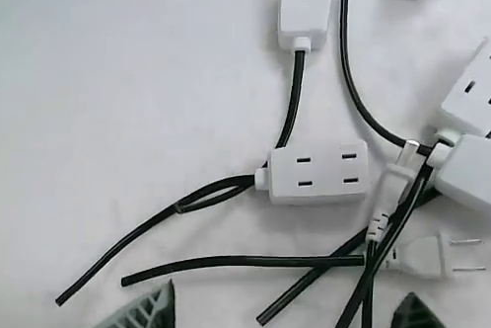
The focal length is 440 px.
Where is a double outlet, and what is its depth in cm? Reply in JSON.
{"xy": [317, 173], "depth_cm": 20.7}
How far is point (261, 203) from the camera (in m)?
0.23
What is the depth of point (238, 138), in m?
0.24
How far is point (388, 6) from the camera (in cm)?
24.2
